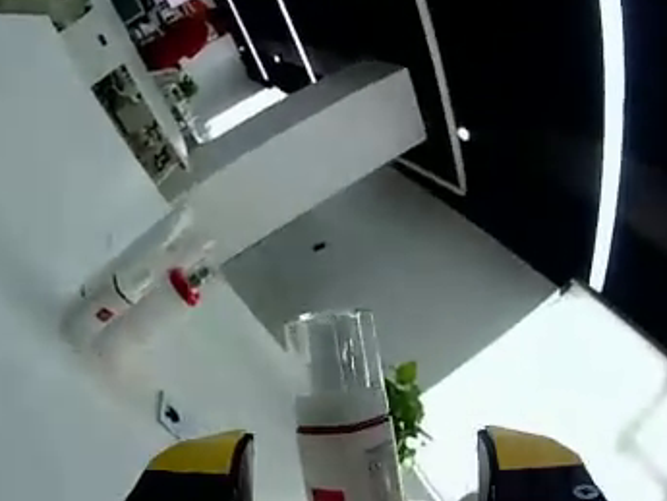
what depth is the point at (654, 196) at 1.83 metres
Determine whether the point at (314, 161) is positioned farther from the camera than the point at (420, 236). Nope
The point at (308, 93) or the point at (261, 445): which one is farther away from the camera? The point at (308, 93)
Which one's further back, the point at (650, 70) or the point at (579, 500)? The point at (650, 70)
